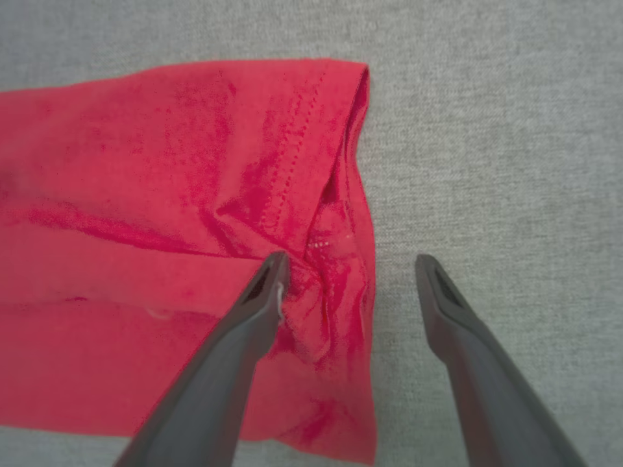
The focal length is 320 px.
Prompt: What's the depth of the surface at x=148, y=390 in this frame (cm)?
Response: The camera is 13.0 cm from the surface at x=148, y=390.

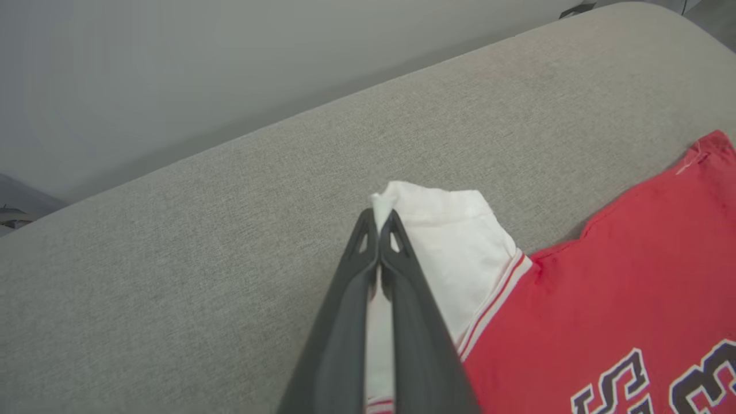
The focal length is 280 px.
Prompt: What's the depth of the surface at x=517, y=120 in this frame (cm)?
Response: The camera is 27.1 cm from the surface at x=517, y=120.

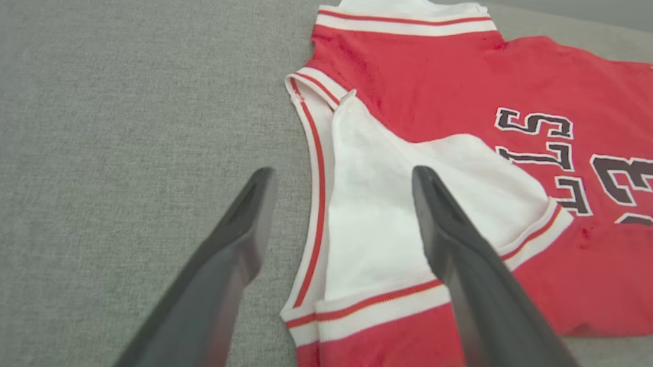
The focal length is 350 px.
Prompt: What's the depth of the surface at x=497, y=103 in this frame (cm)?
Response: The camera is 26.1 cm from the surface at x=497, y=103.

